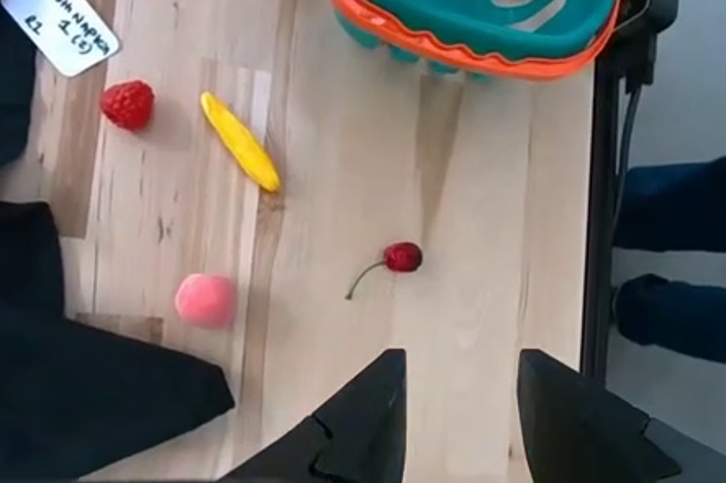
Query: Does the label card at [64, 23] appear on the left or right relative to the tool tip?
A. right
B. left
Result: B
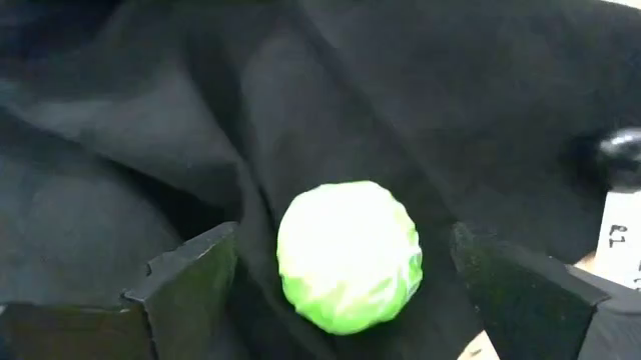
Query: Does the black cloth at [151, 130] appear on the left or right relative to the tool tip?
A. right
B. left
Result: B
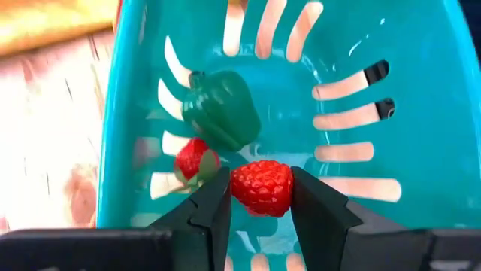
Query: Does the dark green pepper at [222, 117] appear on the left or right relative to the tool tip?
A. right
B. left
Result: B
